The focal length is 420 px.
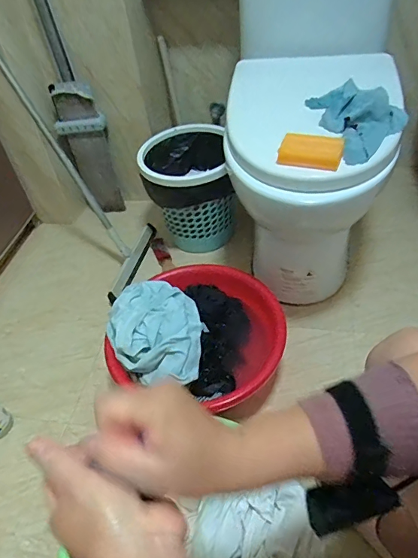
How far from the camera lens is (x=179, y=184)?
100.4 cm

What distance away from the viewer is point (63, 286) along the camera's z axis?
1.147m

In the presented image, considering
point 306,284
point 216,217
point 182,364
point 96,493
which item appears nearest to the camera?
point 96,493

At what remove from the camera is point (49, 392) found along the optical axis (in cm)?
93.2

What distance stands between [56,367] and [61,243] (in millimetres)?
441

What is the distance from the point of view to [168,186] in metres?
1.029

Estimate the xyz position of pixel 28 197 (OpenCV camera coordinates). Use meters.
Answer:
(-0.547, -0.246, 1.281)

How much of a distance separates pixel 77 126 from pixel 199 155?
0.337 meters

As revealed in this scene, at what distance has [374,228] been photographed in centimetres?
115.5

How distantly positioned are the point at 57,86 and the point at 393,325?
1.033 m

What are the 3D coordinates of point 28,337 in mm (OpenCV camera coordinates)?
(-441, 142, 1036)

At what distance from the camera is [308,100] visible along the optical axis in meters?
0.830

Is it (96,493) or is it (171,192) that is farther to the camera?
(171,192)

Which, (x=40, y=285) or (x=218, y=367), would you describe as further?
(x=40, y=285)

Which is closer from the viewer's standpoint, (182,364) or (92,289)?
(182,364)

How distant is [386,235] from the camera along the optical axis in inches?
45.04

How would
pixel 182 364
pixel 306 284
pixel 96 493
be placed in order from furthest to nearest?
pixel 306 284 > pixel 182 364 > pixel 96 493

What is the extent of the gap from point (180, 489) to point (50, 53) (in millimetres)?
1110

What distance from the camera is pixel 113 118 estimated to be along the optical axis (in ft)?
3.792

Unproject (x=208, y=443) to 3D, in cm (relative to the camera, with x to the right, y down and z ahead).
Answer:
(0.0, 11.6, 29.8)

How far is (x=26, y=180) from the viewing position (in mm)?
1230

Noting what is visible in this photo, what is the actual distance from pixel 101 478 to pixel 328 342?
0.769 metres

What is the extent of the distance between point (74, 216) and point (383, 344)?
3.483 feet
